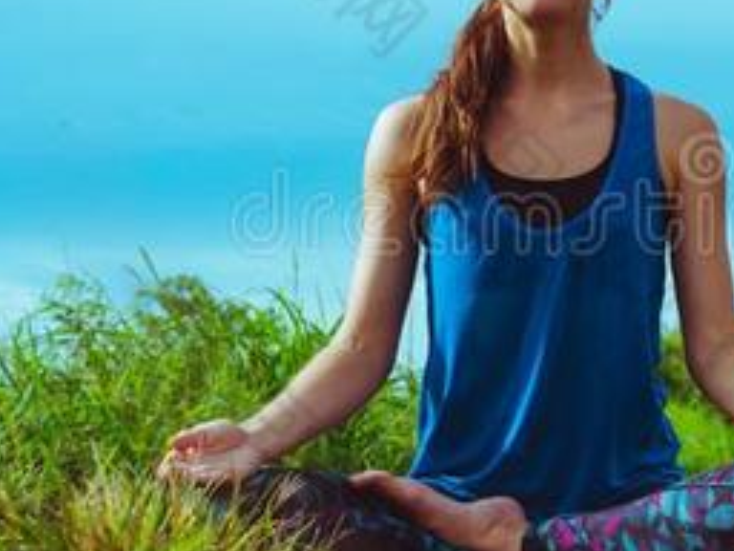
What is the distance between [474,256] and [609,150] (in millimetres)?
480

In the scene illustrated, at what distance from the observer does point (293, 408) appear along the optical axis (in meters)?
5.16

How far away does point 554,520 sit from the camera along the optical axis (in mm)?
5006

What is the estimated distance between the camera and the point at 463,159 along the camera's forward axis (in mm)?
5248

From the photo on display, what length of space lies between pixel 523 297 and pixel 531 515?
1.91 ft

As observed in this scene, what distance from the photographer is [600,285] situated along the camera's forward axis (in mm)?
5206

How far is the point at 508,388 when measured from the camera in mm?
5294

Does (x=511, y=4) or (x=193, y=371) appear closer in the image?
(x=511, y=4)

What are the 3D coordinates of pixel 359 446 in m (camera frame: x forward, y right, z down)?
(6.82, -0.02, 0.59)

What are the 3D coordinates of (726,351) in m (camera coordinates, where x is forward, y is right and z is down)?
(5.24, 0.97, 0.21)

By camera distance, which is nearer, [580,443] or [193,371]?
[580,443]

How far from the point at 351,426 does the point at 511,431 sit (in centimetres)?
170

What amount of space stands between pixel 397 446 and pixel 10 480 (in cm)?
192

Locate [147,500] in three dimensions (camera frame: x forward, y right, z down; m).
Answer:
(3.93, -0.43, 0.44)

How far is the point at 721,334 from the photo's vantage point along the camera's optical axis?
5.28 m

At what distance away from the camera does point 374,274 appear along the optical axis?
5.42m

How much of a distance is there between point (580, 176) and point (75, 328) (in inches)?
96.0

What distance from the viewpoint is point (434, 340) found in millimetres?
5369

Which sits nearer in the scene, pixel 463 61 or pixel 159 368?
pixel 463 61

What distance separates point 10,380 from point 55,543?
3328 millimetres

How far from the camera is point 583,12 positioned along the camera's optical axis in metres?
5.16
